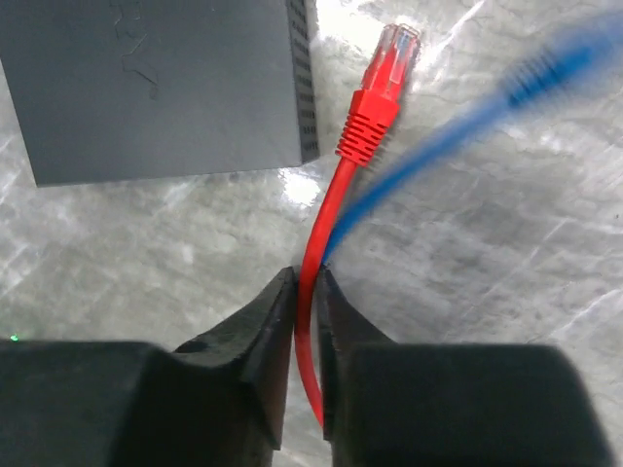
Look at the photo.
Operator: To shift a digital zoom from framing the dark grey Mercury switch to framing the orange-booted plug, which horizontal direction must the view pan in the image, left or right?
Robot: right
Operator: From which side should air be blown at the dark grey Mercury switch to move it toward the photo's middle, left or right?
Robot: left
